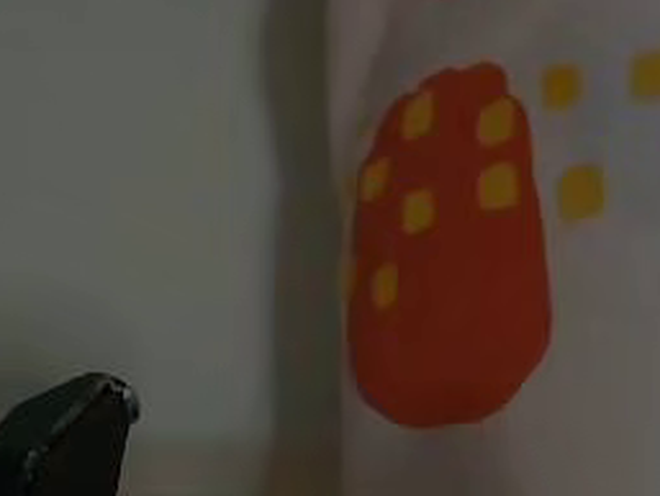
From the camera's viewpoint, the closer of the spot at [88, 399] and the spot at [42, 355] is the spot at [88, 399].
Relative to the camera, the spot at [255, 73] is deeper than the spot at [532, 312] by 15 cm.
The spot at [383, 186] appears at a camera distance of 22 cm.
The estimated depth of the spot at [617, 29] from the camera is 19 cm.
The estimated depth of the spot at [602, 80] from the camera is 19 cm.
